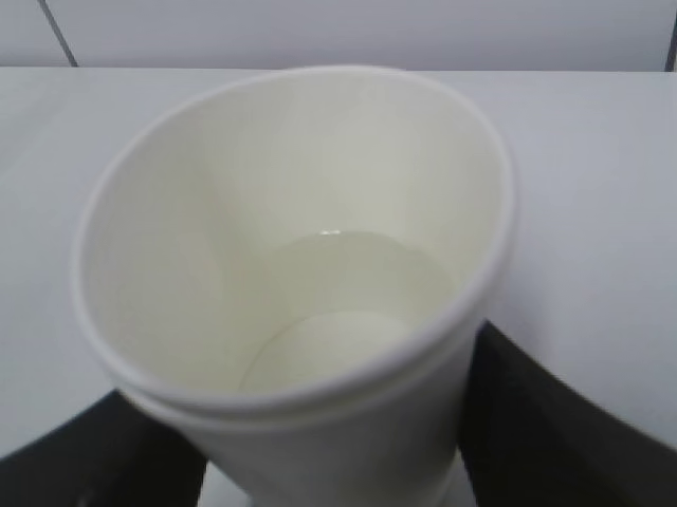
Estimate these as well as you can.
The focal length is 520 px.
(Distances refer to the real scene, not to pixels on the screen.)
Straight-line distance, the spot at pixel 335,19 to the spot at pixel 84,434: 11.1 in.
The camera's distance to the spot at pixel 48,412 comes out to 6.7 in.
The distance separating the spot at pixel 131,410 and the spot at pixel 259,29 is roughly 11.7 in.
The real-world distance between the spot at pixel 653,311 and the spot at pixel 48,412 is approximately 7.5 in.
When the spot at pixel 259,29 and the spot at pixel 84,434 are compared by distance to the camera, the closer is the spot at pixel 84,434.
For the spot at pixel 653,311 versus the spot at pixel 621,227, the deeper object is the spot at pixel 621,227.
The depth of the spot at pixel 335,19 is 12.1 in.
